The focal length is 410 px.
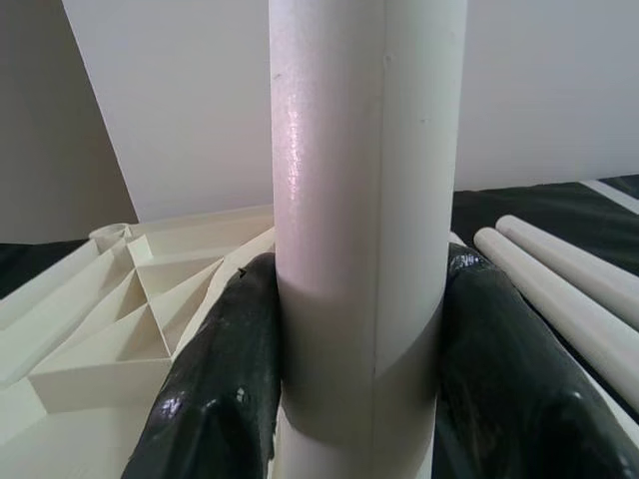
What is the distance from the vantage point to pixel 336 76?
6.1 centimetres

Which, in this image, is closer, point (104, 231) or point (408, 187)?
point (408, 187)

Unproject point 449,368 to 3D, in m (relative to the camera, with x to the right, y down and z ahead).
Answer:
(0.022, 0.023, 0.067)

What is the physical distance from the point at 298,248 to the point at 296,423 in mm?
36

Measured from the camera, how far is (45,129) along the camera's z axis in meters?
0.835

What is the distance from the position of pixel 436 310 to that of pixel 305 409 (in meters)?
0.031

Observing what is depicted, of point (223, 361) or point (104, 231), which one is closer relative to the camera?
point (223, 361)

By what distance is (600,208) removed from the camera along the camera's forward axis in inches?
21.98

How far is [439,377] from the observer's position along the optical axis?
7.5cm

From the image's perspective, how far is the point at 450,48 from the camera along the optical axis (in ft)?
0.212

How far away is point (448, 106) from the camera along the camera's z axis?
66 mm

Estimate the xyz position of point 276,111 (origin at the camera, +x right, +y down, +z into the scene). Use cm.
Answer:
(-0.8, -2.1, 7.1)

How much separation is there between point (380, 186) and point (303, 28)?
0.028 meters

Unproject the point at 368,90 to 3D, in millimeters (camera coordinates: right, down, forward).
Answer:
(8, -22, 61)

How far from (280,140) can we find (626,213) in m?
0.633

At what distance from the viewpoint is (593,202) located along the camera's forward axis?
0.573 metres

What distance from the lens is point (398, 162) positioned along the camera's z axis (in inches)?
2.49

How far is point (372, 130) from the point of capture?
62 mm

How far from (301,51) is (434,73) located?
0.071 ft
